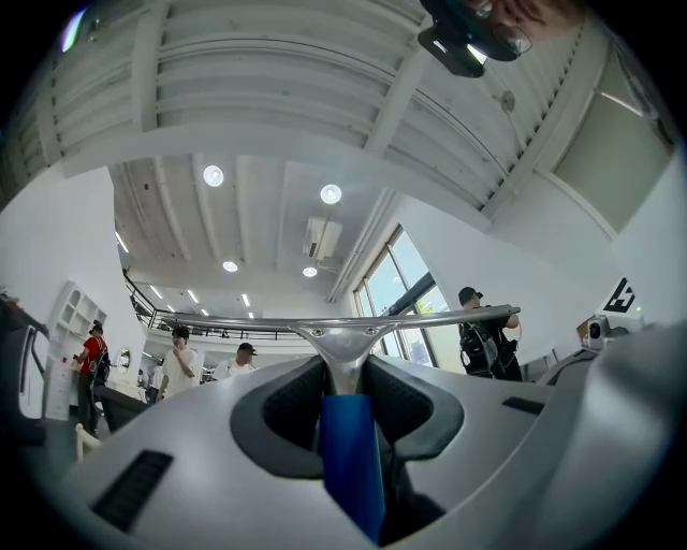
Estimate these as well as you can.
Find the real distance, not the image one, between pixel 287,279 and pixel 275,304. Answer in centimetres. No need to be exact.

112 cm

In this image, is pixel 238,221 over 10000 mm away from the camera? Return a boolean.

False

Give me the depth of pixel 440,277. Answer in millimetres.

2617 mm

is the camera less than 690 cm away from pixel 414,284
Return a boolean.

True

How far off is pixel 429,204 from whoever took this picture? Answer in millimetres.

1418 mm

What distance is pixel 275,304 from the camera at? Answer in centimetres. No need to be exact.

587 cm

